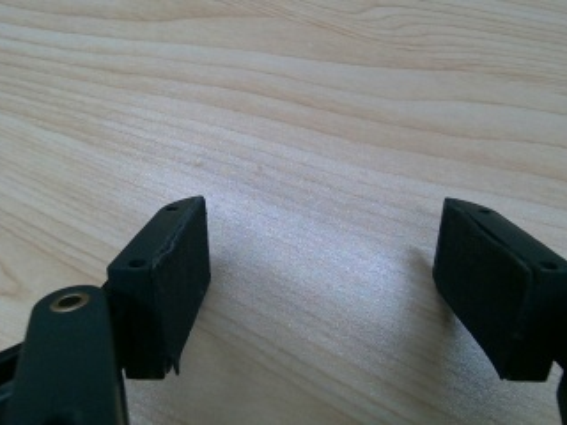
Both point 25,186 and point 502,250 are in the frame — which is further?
point 25,186

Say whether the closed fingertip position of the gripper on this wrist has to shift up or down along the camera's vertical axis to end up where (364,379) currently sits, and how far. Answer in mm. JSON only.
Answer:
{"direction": "down", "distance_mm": 32}

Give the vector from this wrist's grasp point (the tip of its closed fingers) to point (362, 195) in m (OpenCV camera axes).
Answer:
(0.013, -0.014, 0.006)

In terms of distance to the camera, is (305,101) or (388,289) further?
(305,101)

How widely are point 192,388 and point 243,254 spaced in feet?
0.120

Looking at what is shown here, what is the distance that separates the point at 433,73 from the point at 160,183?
0.107 meters

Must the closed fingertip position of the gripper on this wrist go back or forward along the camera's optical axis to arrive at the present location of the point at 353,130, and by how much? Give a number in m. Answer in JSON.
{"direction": "forward", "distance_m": 0.018}

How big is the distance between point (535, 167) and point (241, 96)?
0.102 m

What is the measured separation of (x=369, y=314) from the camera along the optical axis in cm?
10.1

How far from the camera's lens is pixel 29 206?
11.8 centimetres

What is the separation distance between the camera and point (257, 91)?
5.49 inches

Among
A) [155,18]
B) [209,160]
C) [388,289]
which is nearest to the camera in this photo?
[388,289]

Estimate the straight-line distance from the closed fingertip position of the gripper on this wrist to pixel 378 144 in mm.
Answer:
40

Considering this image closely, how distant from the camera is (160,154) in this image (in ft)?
0.415

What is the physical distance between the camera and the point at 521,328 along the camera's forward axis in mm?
64

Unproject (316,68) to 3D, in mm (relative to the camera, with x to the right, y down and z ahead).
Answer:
(12, -55, 145)

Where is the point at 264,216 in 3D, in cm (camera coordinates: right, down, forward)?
(-0.5, 0.1, 11.5)

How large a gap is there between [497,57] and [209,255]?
13.2 centimetres

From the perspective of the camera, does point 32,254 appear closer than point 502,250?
No

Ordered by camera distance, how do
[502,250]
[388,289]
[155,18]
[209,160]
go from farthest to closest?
[155,18] → [209,160] → [388,289] → [502,250]

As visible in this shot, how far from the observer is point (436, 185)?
119 mm

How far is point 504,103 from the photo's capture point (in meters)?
0.136

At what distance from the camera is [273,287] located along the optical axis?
0.105m

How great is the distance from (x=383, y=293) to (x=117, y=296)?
6.7 cm

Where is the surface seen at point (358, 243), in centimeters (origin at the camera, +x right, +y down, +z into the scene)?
(2.2, 0.9, 11.0)

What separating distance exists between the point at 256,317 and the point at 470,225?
0.186 ft

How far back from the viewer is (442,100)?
0.137m
